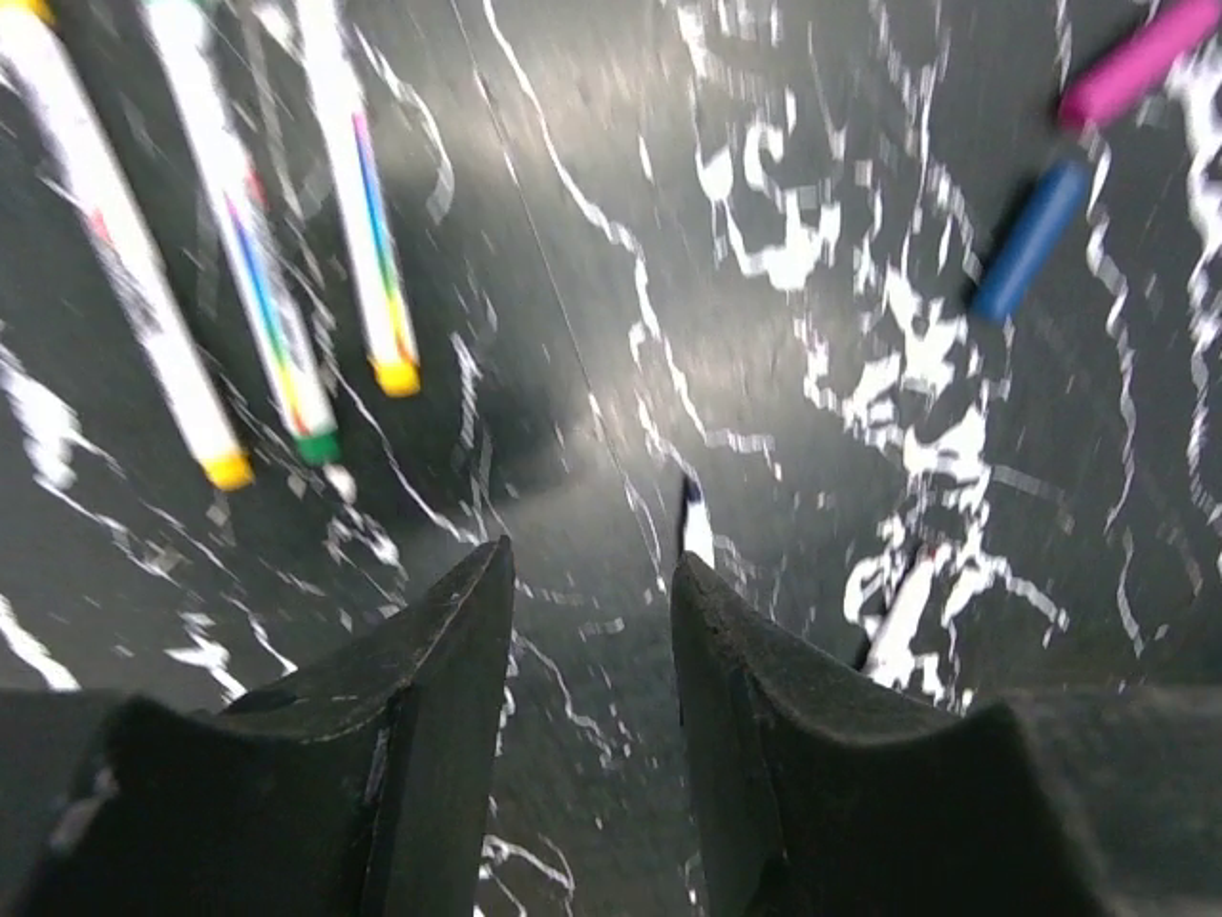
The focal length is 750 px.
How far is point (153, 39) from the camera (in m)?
0.157
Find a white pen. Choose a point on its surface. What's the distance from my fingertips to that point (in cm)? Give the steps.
Where the fingertips would meet: at (588, 558), depth ≈ 14.9 cm
White pen: at (31, 48), depth ≈ 14.8 cm
Ahead = object depth - fingertip depth = 14.8 - 14.9 = -0.1 cm
Right of the fingertips ≈ -11.1 cm
Down from the fingertips ≈ -10.1 cm
Distance = √(ahead² + right² + down²) = √((-0.1)² + (-11.1)² + (-10.1)²) = 15.0 cm
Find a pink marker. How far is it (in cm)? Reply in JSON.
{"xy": [1148, 56], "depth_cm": 19.2}
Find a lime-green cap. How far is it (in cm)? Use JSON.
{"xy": [319, 449], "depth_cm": 18.3}
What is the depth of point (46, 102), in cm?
15.1
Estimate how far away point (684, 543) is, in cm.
21.7
